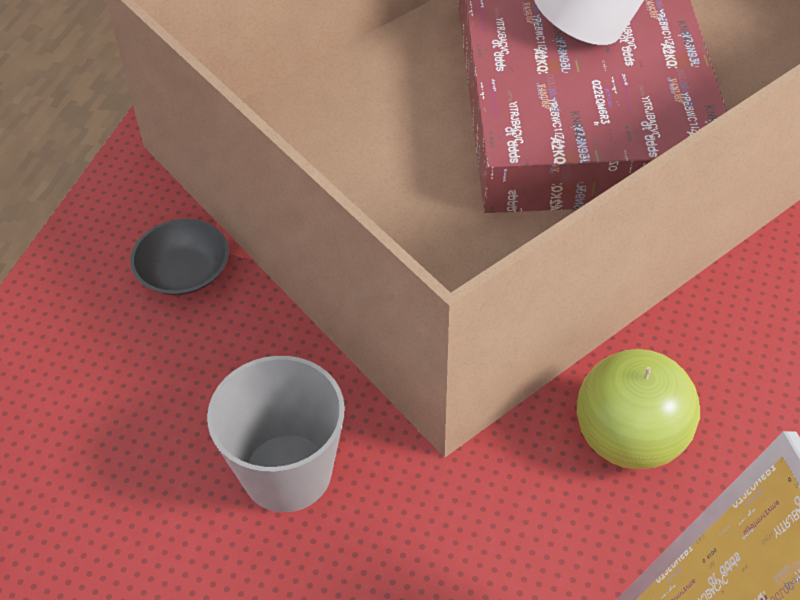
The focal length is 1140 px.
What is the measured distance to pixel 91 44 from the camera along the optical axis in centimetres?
242.8

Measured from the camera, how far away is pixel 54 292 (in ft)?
2.895

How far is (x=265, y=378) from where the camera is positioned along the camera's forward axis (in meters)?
0.754

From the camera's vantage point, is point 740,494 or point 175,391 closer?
point 740,494

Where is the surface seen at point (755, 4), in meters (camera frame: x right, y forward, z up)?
(0.340, 1.086, 0.282)

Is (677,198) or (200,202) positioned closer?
(677,198)

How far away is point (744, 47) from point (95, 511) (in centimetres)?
70.2

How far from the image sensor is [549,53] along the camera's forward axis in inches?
37.92

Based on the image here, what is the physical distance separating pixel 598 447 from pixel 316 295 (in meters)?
0.229

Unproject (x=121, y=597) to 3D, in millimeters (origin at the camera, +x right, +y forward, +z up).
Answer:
(-178, 726, -190)

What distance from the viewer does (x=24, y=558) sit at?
2.439 feet

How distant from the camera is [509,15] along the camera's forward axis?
0.996m

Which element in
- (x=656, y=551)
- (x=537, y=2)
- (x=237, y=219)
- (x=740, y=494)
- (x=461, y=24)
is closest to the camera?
(x=740, y=494)

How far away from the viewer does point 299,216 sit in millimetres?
770

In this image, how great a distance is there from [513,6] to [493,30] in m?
0.038

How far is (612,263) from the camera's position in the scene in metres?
0.766

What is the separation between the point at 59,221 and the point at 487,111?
0.360 metres
